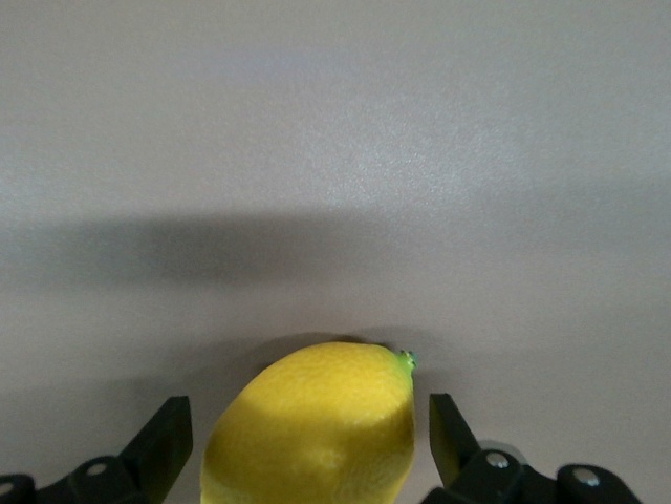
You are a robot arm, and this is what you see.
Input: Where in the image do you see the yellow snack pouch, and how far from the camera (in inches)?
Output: There isn't a yellow snack pouch in this view.
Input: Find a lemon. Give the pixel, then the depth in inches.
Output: (311, 425), 5.0 inches
